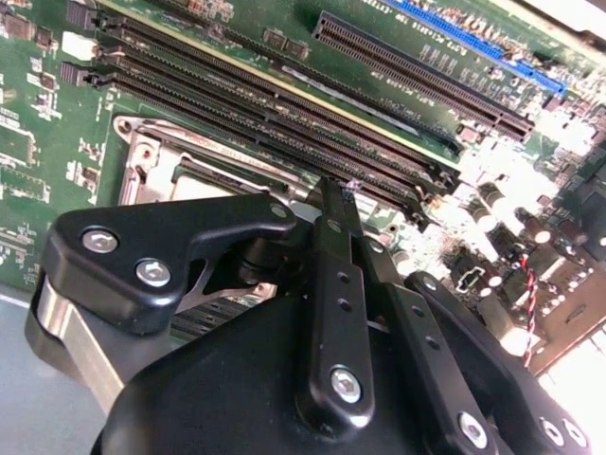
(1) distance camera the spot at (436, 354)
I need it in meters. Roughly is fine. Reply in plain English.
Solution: The spot at (436, 354) appears at a camera distance of 0.08 m.
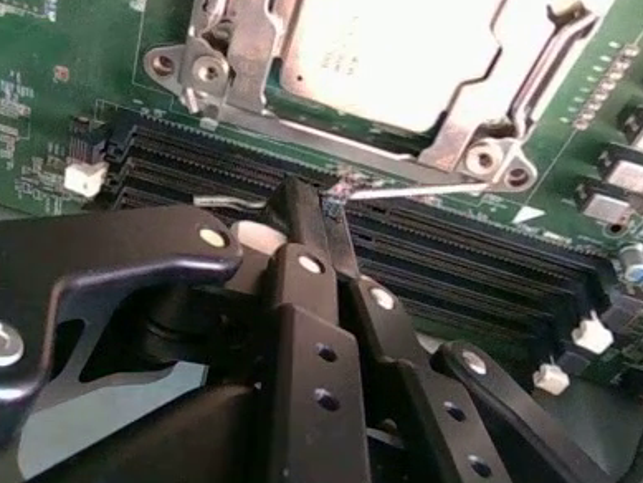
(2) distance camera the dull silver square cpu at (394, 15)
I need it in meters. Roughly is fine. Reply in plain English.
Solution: The dull silver square cpu at (394, 15) appears at a camera distance of 0.14 m.
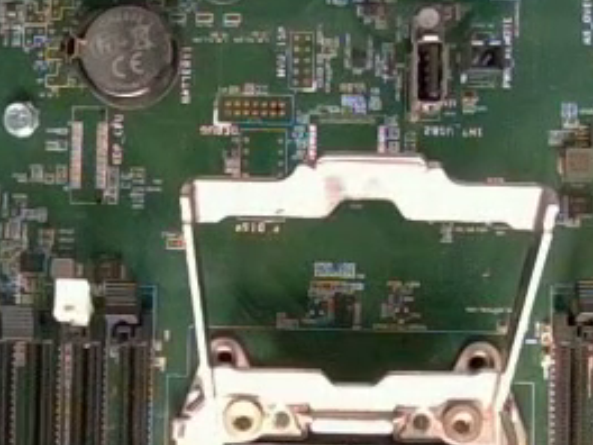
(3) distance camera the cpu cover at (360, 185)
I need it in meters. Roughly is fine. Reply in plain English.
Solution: The cpu cover at (360, 185) appears at a camera distance of 0.14 m.
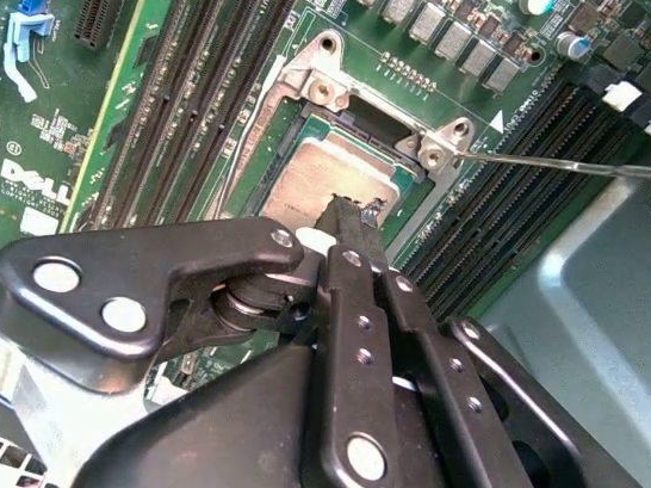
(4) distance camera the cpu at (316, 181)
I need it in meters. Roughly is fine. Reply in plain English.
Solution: The cpu at (316, 181) appears at a camera distance of 0.17 m.
